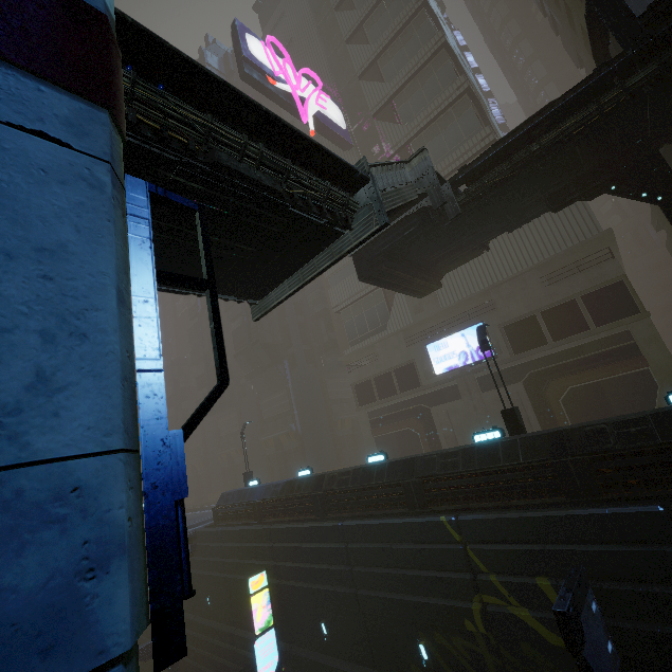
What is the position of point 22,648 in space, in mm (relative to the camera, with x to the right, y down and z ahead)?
(-1245, 1240, 1346)

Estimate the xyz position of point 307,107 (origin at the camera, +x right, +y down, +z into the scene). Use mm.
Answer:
(-2745, -21899, 32473)

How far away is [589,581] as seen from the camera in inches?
384

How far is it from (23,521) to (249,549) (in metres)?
23.5

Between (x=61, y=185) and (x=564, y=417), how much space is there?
90.9ft

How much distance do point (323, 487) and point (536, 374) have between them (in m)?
17.1

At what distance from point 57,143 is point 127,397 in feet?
5.70

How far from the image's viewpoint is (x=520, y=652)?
1091 centimetres

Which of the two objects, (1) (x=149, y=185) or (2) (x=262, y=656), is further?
(2) (x=262, y=656)

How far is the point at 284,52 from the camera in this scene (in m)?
34.0

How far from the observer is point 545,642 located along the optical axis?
10314mm

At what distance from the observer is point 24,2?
2405 mm

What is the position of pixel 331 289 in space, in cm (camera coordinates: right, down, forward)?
(-50, -536, 3898)

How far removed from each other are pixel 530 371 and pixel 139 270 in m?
27.0

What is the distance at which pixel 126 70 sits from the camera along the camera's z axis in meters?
4.59

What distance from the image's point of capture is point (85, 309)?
1961 mm

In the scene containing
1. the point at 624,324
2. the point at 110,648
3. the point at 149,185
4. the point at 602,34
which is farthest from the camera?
the point at 624,324

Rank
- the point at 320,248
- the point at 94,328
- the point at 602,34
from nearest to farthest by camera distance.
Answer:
the point at 94,328
the point at 320,248
the point at 602,34

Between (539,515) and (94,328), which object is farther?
(539,515)

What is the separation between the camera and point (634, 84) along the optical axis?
1043cm

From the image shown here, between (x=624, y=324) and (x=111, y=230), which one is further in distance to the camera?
(x=624, y=324)

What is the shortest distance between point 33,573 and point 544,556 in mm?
13211

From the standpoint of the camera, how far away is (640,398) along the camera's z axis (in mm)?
20392
